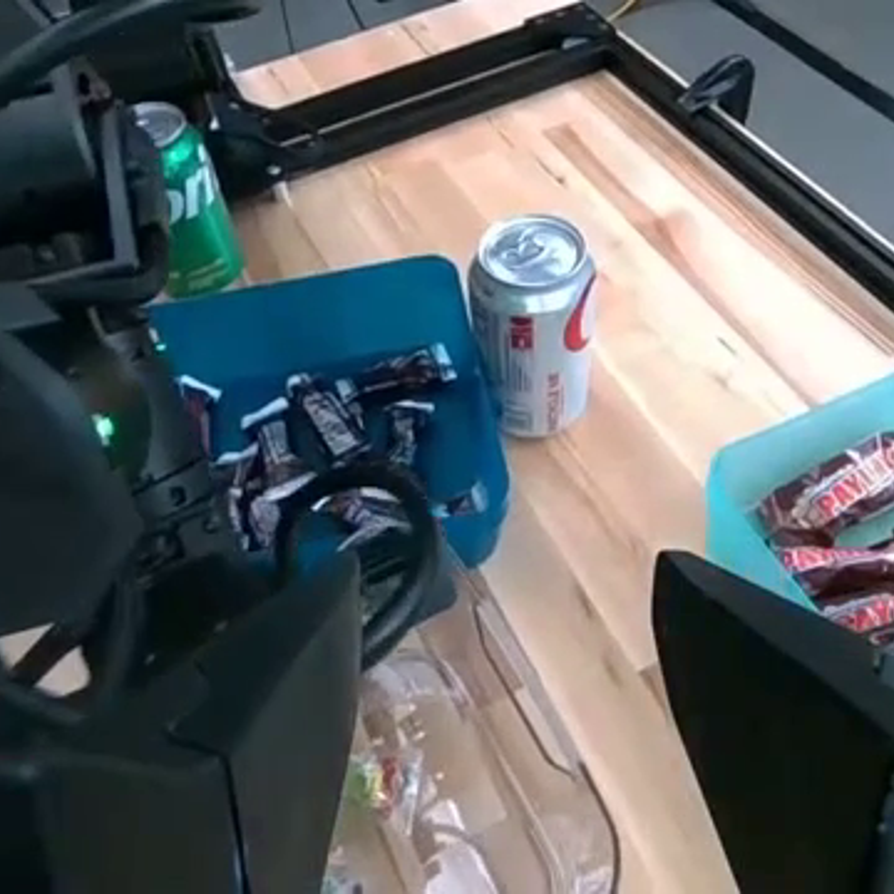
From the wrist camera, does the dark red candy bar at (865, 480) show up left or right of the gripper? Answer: Right
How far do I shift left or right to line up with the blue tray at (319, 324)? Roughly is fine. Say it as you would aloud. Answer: Nine centimetres left
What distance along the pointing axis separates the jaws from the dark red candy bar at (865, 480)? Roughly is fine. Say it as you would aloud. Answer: Twenty-eight centimetres
